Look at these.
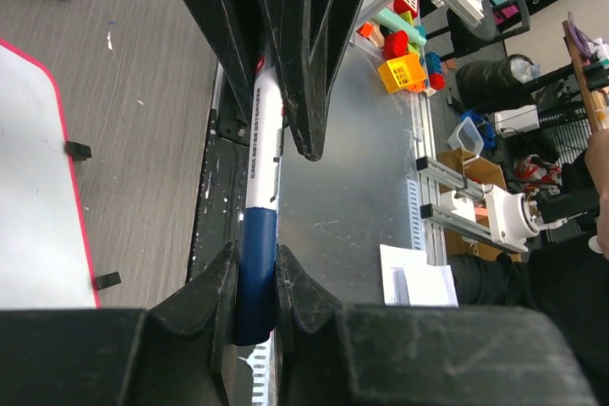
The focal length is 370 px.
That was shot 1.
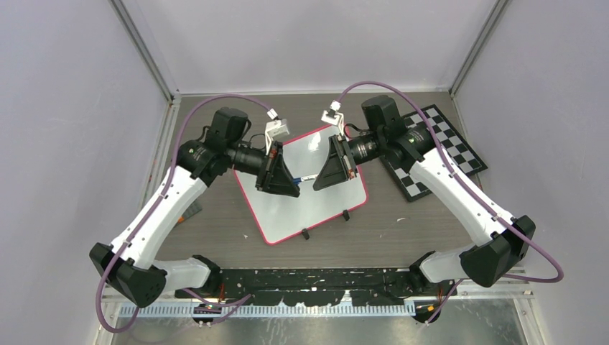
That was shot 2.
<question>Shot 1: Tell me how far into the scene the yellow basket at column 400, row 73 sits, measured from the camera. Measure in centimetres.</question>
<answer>~82.9 centimeters</answer>
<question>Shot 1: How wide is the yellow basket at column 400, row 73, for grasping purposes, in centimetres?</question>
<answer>~6.9 centimeters</answer>
